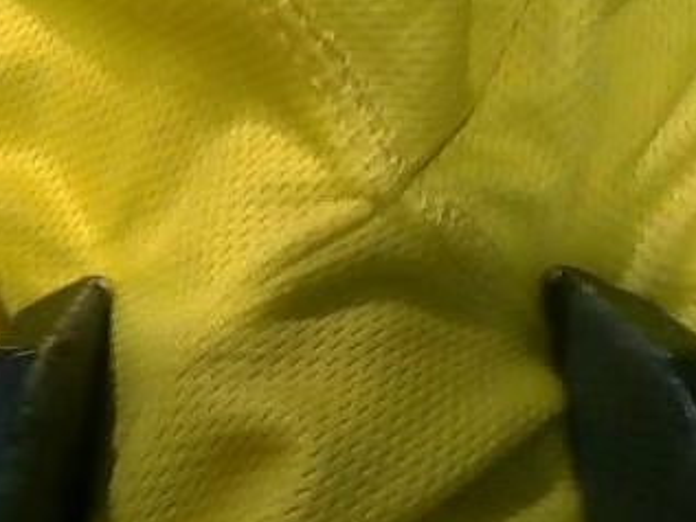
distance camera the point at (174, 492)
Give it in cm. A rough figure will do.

approx. 9 cm

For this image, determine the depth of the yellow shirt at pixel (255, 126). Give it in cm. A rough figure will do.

approx. 10 cm

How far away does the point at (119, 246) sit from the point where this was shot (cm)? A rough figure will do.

approx. 11 cm

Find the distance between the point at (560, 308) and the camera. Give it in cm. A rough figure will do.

approx. 10 cm

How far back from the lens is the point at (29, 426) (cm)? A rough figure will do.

approx. 7 cm

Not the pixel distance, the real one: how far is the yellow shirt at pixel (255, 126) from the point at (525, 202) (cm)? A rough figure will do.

approx. 3 cm

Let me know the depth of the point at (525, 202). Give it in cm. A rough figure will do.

approx. 10 cm

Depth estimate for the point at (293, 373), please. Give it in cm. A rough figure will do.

approx. 9 cm

